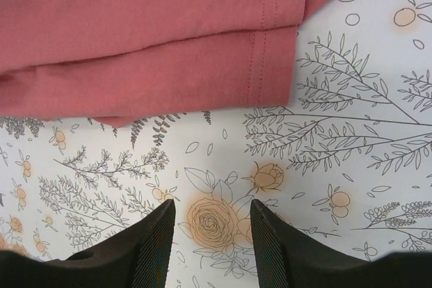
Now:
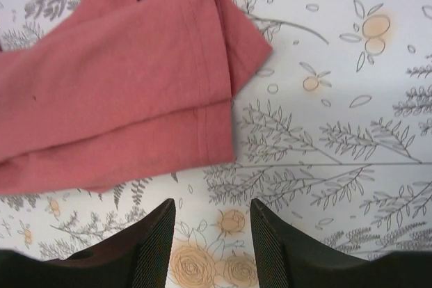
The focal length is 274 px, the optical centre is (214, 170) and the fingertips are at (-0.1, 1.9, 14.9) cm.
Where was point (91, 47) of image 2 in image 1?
out of view
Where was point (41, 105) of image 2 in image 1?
[57, 8]
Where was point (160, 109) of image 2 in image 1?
[210, 26]
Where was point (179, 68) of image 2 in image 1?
out of view
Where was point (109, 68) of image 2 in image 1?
out of view
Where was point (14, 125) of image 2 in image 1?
[20, 31]
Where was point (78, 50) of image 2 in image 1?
out of view
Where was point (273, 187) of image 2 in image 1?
[325, 142]
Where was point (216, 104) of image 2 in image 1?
[280, 29]
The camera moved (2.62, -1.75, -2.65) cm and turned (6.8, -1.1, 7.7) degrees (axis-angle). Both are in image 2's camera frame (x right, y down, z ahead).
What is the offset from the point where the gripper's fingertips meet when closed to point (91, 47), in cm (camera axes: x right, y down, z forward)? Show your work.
In image 1: out of view, so can't triangulate
Depth ≈ 17.9 cm
Right of the camera = (x - centre x) × depth / focal length = (91 - 214) × 17.9 / 274 = -8.0 cm
Down from the camera = (y - centre y) × depth / focal length = (47 - 170) × 17.9 / 274 = -8.0 cm
From the fingertips = (right, down, depth) - fingertips = (-8.0, -8.0, 17.9) - (-0.1, 1.9, 14.9) = (-7.9, -9.9, 3.0) cm
Between the fingers? no
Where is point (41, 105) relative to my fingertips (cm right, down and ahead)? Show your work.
In image 1: (57, 8)
Lens distortion: small
With the camera's turn undone = (57, 8) rotated by (-6.8, 1.1, -7.7) degrees = (55, 71)
Parallax in y = 71 - 105 = -34 px
Pixels from centre = 71 - 170 = -99 px
Depth = (focal length × move down - pixels from centre × move ahead) / parallax = (274 × (-1.75) - (-99) × (-2.65)) / (-34) = (-479.5 - 262.35) / (-34) = -741.85 / (-34) = 21.8 cm
Right of the camera ≈ -14.0 cm
Down from the camera ≈ -5.2 cm
From the fingertips = (right, down, depth) - fingertips = (-14.0, -5.2, 21.8) - (-0.1, 1.9, 14.9) = (-13.9, -7.1, 6.9) cm
Between the fingers? no
